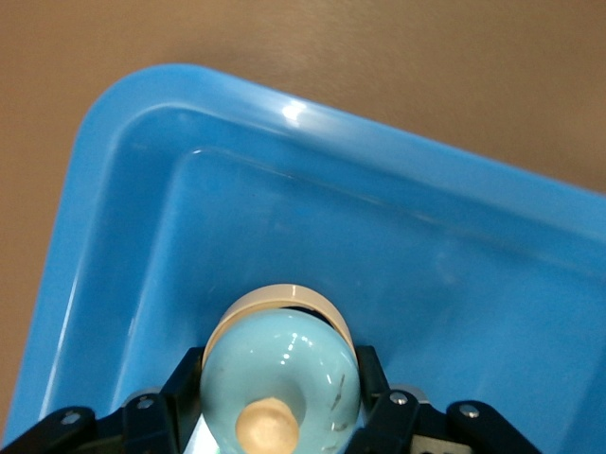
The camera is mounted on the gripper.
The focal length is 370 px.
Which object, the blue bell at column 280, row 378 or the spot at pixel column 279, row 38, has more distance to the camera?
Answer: spot at pixel column 279, row 38
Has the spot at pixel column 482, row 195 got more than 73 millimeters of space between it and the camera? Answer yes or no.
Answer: yes
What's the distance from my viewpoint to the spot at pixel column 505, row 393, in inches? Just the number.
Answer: 6.1
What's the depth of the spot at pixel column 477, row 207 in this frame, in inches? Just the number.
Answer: 4.8
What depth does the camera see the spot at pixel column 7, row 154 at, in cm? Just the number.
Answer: 15.3
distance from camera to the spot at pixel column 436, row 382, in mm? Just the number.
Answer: 156
